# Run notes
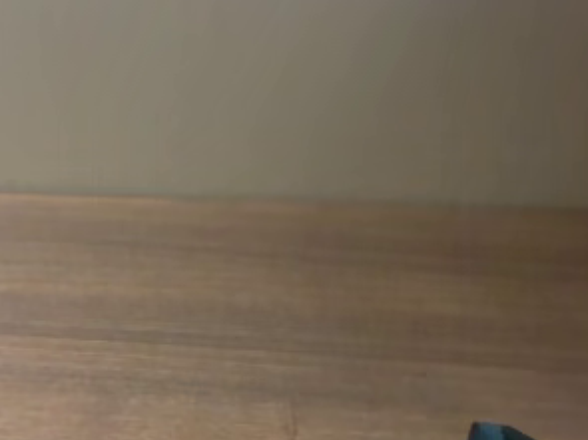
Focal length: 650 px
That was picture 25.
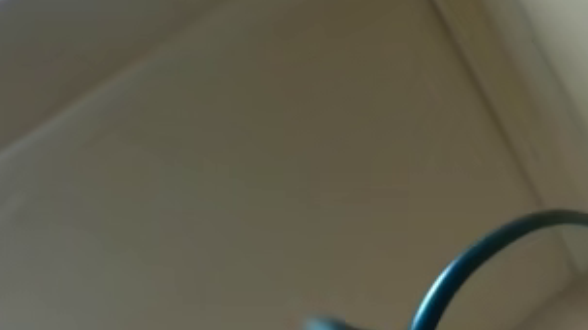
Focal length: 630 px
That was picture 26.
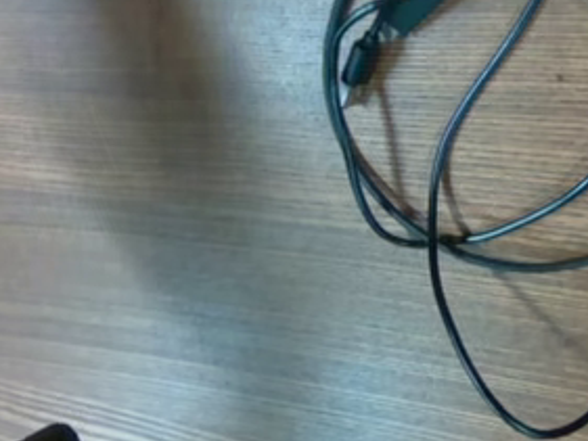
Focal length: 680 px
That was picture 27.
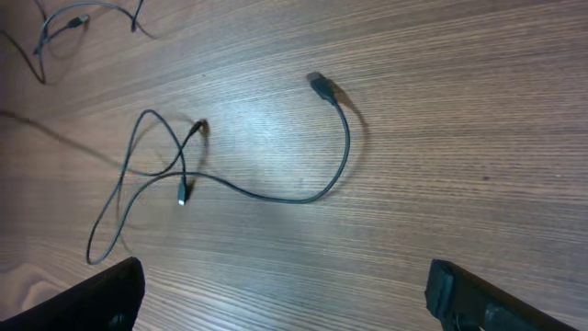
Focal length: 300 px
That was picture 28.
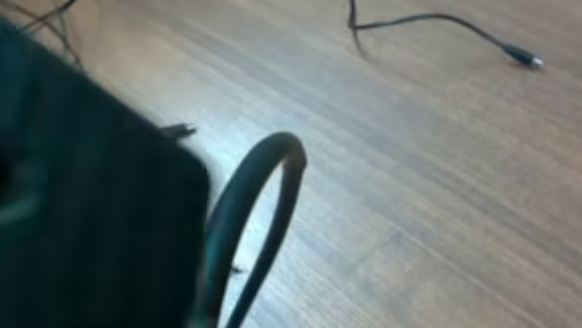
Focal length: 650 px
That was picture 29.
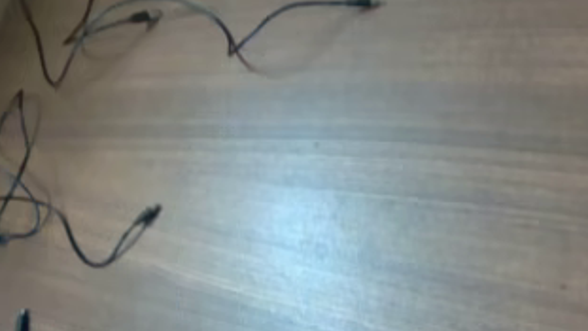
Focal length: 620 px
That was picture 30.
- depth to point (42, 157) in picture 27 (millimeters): 361
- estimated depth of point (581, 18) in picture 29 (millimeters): 562
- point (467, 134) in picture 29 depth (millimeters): 515
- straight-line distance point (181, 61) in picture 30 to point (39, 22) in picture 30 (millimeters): 298
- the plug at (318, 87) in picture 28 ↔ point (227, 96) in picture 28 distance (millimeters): 119
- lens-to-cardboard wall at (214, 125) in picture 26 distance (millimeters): 808
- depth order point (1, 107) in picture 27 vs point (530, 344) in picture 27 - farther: point (1, 107) in picture 27
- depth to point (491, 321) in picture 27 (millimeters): 272
